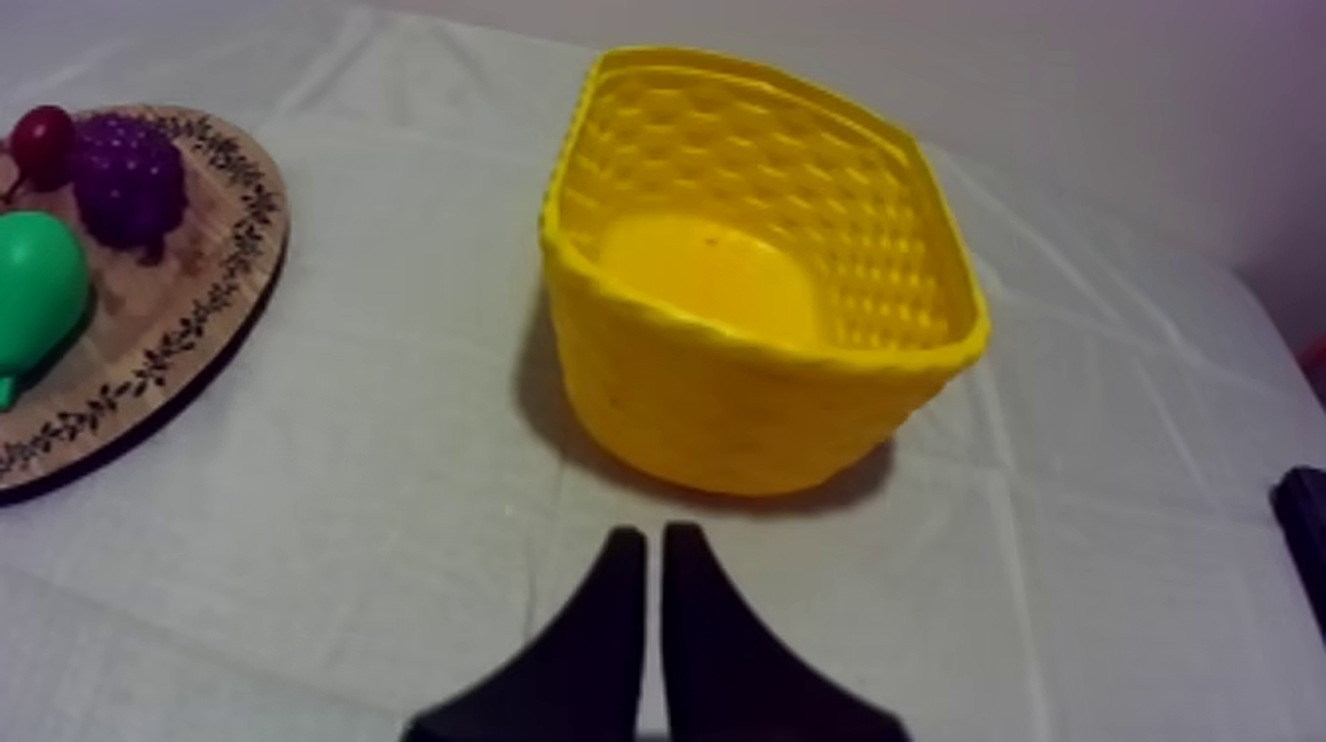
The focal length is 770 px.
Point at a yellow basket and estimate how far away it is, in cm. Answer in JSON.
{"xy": [701, 360], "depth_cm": 25.2}
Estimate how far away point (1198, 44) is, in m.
0.539
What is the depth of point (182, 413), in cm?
27.7
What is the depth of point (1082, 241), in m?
0.605
